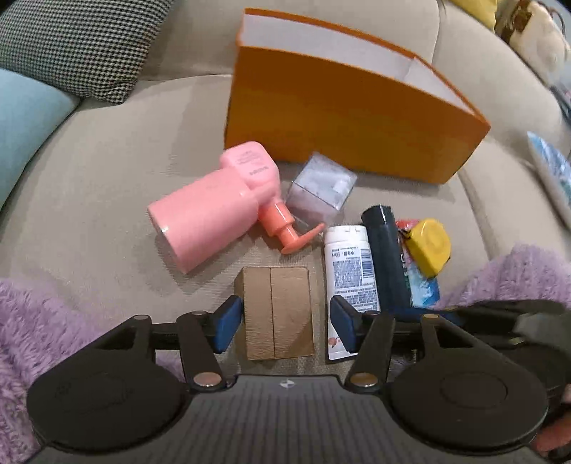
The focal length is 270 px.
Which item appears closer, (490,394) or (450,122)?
(490,394)

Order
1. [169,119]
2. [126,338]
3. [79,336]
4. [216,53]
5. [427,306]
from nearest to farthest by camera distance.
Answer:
[126,338]
[79,336]
[427,306]
[169,119]
[216,53]

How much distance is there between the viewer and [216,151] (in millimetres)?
264

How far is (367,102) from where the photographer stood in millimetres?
206

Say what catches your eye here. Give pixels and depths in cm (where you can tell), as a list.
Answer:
- pink pump bottle (211, 214): 17.9 cm
- houndstooth cushion (82, 46)
- light blue cushion (25, 118)
- open orange box (350, 118): 22.2 cm
- clear cube box (321, 189)
- brown cardboard box (277, 311): 14.3 cm

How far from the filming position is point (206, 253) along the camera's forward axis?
190 millimetres

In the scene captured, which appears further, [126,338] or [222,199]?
[222,199]

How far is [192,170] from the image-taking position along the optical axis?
24.7 centimetres

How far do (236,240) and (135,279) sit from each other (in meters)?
0.093

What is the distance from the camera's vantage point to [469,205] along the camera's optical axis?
333mm

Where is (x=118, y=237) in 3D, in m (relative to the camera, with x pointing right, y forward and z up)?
(-0.149, 0.199, -0.001)

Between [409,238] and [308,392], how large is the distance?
0.213 m

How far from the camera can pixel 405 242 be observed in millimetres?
243

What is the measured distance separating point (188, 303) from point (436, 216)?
0.970 ft

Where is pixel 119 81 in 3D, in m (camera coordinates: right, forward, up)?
(-0.225, 0.255, 0.208)

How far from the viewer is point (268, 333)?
138 millimetres

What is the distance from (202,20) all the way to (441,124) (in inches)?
14.66

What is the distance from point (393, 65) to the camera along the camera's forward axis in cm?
35.0
